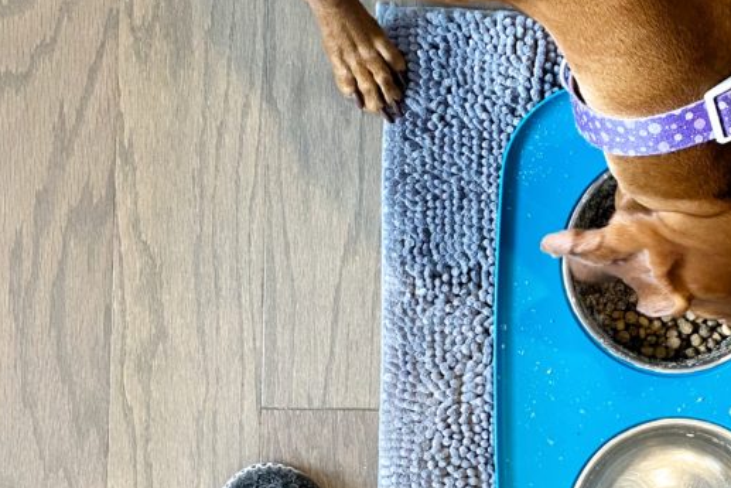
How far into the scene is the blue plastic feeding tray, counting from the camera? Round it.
120 centimetres
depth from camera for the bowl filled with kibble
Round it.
119 centimetres
